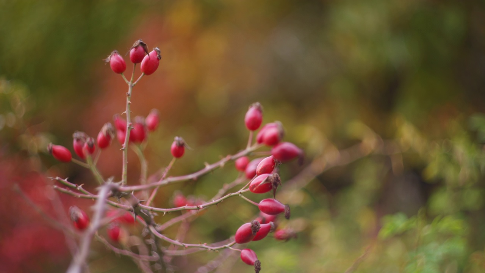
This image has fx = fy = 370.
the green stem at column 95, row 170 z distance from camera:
25 cm.
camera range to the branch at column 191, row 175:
25 cm.
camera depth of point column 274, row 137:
24 cm.
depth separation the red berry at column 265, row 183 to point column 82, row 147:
5 cm.
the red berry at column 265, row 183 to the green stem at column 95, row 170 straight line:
12 cm.
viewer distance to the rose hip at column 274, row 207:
23 cm.
